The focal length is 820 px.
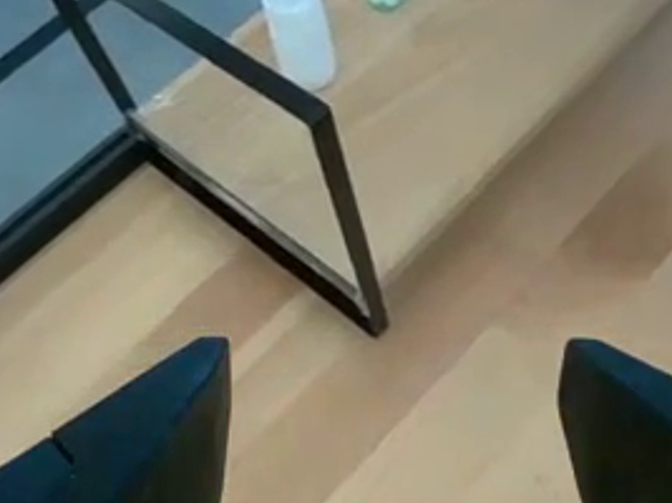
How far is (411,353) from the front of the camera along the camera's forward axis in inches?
16.93

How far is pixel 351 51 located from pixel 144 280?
184 millimetres

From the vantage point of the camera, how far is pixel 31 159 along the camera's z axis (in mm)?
1718

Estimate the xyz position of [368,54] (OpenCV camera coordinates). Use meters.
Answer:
(0.019, -0.118, 0.488)

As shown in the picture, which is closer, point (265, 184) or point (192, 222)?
point (265, 184)

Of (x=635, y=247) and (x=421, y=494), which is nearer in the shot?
(x=421, y=494)

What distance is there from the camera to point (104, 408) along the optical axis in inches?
3.30

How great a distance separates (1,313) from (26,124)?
1420 millimetres

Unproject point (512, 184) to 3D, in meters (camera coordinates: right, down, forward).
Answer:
(0.102, -0.039, 0.476)

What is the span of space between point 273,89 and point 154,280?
214mm

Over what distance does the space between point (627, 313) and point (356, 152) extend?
0.167 metres

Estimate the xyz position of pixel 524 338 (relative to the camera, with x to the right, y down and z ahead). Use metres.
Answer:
(0.098, 0.045, 0.425)

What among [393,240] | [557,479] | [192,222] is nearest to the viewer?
[557,479]

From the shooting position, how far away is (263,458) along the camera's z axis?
41.2cm

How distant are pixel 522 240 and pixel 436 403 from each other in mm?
107

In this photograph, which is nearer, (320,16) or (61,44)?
(320,16)

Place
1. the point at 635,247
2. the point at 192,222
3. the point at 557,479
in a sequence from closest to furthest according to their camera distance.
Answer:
the point at 557,479 < the point at 635,247 < the point at 192,222

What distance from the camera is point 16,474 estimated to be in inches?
2.72

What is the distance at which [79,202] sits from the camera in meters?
0.508

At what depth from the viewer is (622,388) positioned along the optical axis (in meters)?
0.090

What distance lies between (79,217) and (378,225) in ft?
0.673

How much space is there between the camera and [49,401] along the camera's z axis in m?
0.446

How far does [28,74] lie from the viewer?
6.151 ft
